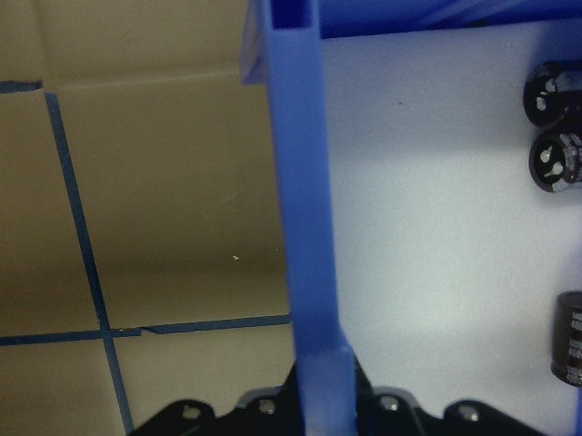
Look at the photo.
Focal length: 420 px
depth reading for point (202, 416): 106 mm
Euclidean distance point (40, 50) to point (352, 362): 371 mm
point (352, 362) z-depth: 117 mm
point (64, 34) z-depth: 346 mm
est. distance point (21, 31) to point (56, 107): 65 mm
